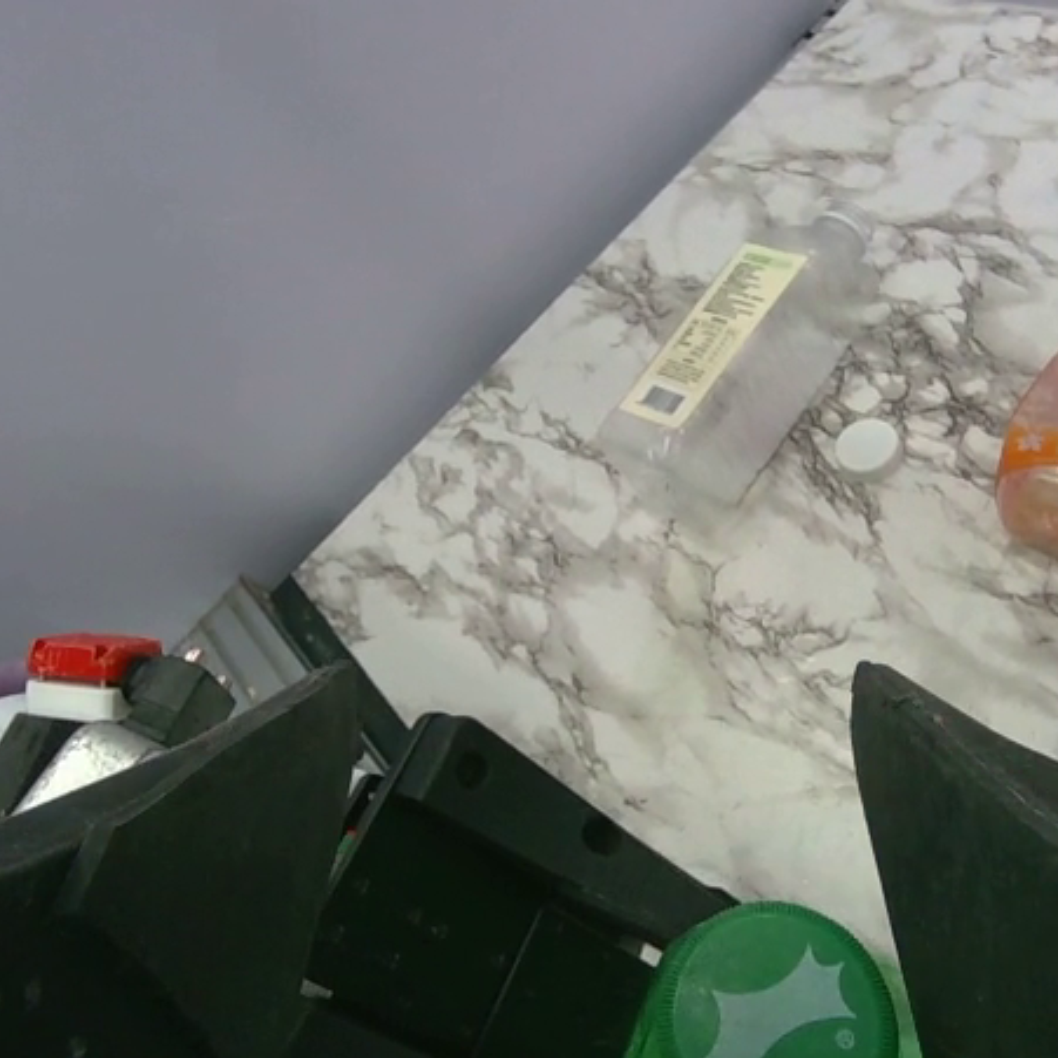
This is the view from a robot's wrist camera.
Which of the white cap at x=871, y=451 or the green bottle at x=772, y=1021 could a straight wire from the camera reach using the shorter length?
The green bottle.
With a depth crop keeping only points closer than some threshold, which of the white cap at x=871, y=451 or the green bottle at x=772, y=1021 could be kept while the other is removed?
The green bottle.
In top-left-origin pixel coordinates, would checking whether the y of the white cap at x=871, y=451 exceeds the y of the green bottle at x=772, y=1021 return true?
No.
